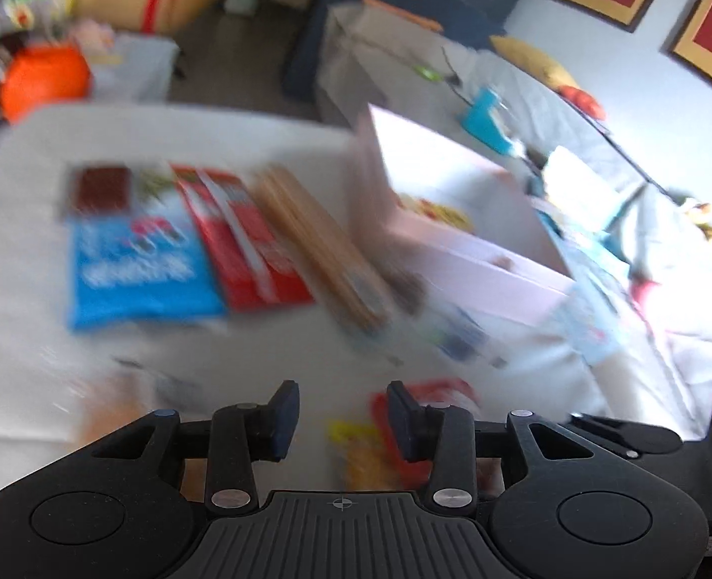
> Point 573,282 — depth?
Point 573,282 sits about 30 cm away.
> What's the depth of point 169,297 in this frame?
19 cm from the camera.
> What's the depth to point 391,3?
142 cm from the camera.
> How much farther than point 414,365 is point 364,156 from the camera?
8 cm more distance.
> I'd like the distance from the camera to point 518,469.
7 cm, roughly.
